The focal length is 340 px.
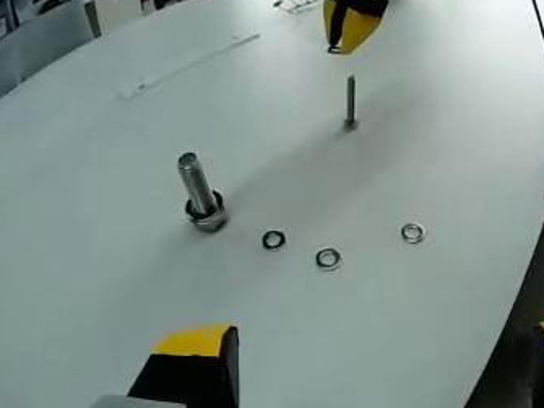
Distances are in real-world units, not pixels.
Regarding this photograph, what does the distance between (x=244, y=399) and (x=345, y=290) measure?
10.6 cm

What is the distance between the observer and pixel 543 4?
84.0cm

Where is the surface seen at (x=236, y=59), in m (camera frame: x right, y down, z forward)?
(-0.073, -0.244, 0.559)

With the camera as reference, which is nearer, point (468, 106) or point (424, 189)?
point (424, 189)

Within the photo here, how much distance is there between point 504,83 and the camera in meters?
0.410

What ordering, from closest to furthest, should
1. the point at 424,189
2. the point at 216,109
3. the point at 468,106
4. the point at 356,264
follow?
the point at 356,264 → the point at 424,189 → the point at 468,106 → the point at 216,109

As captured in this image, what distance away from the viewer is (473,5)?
73.9 cm

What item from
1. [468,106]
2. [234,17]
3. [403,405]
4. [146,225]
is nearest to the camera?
[403,405]

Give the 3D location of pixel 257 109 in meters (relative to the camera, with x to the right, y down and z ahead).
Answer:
(-0.022, -0.117, 0.427)

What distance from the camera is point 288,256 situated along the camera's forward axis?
0.877 feet

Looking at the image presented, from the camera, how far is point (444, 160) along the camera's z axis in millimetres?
313

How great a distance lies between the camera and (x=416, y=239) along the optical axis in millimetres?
254

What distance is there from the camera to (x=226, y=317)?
23.9cm

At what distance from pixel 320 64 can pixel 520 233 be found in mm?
388

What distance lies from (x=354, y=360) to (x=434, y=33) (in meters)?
0.638

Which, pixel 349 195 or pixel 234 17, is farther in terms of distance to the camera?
pixel 234 17

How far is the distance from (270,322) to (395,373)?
0.090 metres

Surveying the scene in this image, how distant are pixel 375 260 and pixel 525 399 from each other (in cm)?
15.1

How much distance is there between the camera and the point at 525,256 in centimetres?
21.9

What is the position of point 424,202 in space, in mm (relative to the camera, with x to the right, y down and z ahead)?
(132, -1, 279)

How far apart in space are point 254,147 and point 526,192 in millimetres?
288

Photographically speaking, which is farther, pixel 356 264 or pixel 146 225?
pixel 146 225

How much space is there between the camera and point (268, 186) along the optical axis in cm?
32.4
